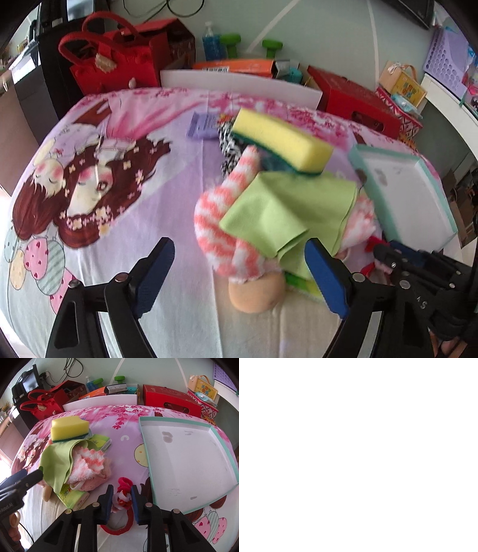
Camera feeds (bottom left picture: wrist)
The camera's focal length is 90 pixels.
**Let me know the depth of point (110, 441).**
20.2 cm

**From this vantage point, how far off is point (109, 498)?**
9.7 cm

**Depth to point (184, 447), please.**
18.5 cm

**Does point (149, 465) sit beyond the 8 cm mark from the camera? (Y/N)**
Y

